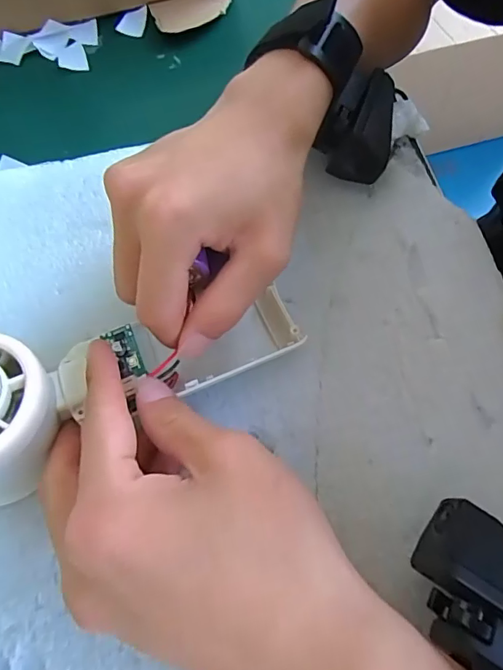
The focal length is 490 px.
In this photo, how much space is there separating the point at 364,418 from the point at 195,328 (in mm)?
90

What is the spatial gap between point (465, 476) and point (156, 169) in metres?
0.18

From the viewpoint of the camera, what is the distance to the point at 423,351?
238 mm

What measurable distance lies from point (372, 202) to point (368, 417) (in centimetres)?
12.2

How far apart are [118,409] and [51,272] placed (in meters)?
0.12

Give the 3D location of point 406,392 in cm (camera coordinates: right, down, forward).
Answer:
(7.3, 2.4, 23.3)

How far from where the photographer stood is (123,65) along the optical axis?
0.34 metres

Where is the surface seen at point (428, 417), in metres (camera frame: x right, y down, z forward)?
(0.081, 0.035, 0.228)

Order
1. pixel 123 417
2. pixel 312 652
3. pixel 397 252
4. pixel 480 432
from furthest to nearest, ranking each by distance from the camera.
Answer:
pixel 397 252
pixel 480 432
pixel 123 417
pixel 312 652

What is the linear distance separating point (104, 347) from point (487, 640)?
0.17 metres

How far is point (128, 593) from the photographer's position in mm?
152

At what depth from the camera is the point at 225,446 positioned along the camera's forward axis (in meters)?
0.18

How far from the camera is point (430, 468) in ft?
0.72

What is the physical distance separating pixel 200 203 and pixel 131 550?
11.3 centimetres

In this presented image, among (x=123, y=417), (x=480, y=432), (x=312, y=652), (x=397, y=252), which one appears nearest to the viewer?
(x=312, y=652)

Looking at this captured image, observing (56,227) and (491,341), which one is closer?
(491,341)

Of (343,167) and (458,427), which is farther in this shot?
(343,167)

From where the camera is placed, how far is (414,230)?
0.26 meters

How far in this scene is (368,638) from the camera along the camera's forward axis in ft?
0.47

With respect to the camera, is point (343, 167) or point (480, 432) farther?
point (343, 167)

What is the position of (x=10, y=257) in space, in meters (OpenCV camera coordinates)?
(-0.134, -0.046, 0.277)

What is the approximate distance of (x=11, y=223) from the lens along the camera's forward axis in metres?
0.28

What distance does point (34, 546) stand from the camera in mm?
221
